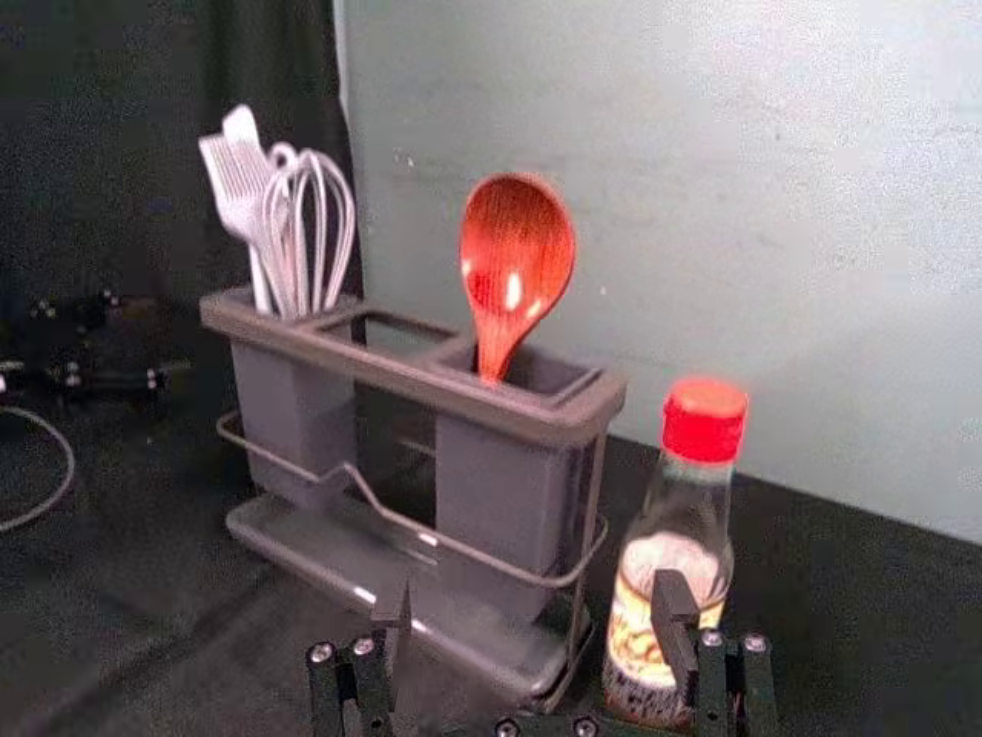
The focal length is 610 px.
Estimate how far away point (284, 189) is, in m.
0.331
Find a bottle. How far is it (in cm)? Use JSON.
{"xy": [680, 530], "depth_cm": 24.1}
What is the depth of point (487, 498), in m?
0.271
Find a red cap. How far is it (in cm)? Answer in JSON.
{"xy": [703, 407], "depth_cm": 21.9}
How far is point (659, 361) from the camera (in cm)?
81.4
